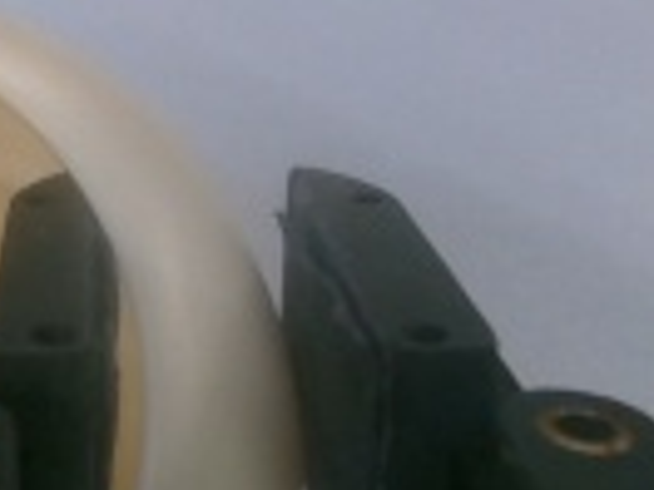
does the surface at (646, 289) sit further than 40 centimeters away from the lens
No
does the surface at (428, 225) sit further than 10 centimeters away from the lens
Yes
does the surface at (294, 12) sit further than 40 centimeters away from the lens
No
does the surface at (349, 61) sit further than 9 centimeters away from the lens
Yes
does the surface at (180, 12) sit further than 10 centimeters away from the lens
Yes
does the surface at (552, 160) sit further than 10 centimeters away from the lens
Yes
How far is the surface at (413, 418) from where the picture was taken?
7.6 centimeters
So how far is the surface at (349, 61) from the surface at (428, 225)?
3.9 centimeters
